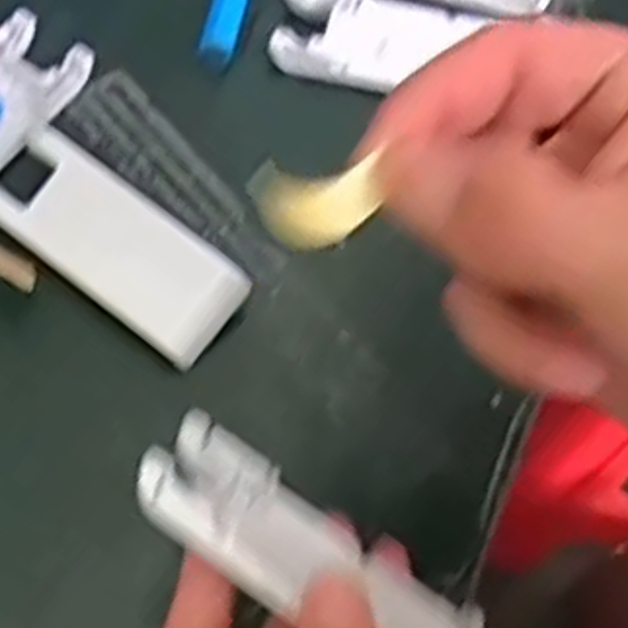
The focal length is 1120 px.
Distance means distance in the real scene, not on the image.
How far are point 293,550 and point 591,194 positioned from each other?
0.401 feet

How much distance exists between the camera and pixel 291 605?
0.29m

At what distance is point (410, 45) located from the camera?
492 millimetres

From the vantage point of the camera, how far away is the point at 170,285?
1.328 feet

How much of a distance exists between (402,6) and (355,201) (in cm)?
25.3

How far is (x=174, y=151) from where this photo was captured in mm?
454

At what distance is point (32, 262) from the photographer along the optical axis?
410 millimetres

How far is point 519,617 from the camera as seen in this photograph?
1.15 meters

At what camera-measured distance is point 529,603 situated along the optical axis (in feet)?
3.76

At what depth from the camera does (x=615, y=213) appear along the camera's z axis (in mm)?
258

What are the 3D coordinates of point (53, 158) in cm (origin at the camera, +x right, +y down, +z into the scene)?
(-9.7, -5.7, 42.2)

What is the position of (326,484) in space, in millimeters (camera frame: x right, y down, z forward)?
(4, 61, 401)

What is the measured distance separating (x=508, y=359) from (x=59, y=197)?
19.7cm

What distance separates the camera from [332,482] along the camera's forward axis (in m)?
0.40

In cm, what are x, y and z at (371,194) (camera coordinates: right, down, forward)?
(1.2, -2.6, 26.5)
